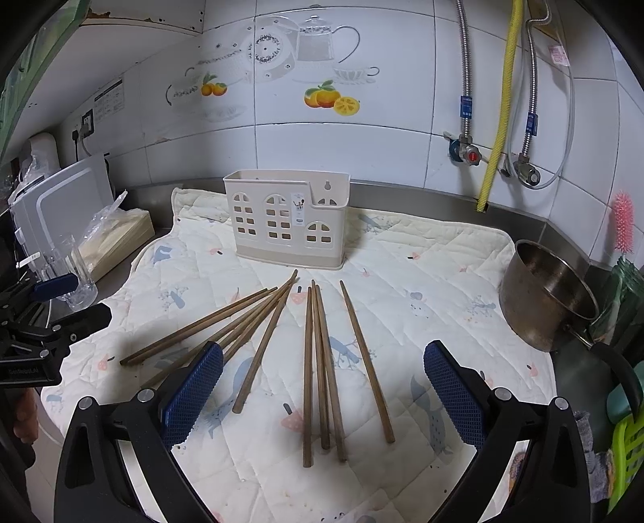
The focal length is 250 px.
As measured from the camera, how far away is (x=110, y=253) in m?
0.391

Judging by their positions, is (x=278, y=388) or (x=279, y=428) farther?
(x=278, y=388)

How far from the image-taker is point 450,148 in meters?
0.359

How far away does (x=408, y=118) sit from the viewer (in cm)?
35.3

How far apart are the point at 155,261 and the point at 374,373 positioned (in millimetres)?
429

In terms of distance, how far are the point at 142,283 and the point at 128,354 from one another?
6.28 inches

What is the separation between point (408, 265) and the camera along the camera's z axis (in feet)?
1.336

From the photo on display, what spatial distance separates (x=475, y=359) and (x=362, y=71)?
47.3 centimetres

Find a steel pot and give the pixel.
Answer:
(550, 294)

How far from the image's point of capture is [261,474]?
154 mm

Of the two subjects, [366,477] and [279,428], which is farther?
[279,428]

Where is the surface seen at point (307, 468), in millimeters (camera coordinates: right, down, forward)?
(-11, 164, 161)

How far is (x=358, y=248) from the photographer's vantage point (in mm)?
442

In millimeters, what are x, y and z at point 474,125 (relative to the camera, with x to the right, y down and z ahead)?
(277, -268, 324)

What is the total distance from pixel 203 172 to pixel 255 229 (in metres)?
0.248

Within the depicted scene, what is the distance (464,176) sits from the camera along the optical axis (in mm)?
388

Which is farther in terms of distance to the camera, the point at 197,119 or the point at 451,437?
the point at 197,119

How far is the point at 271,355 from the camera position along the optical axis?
0.861 feet
